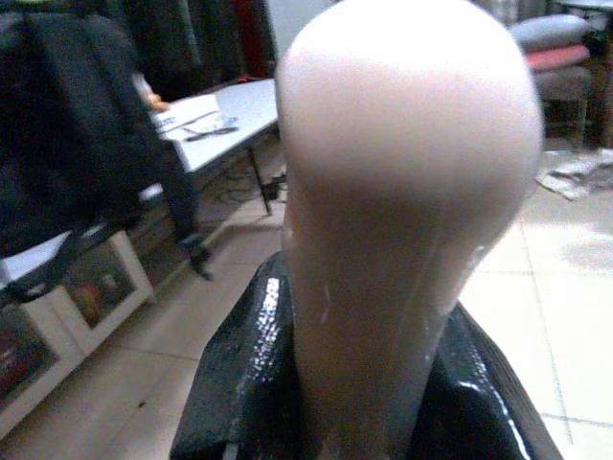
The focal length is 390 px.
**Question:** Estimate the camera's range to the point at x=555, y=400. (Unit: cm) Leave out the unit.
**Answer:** 84

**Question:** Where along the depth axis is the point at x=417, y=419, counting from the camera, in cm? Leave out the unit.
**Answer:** 6

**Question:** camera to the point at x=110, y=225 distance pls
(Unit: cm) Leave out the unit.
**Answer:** 54

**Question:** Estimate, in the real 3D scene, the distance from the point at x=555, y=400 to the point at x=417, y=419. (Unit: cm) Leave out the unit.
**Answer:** 100

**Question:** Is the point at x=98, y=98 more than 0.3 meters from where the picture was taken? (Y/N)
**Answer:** Y.

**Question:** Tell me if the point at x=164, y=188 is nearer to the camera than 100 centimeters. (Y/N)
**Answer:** Y.

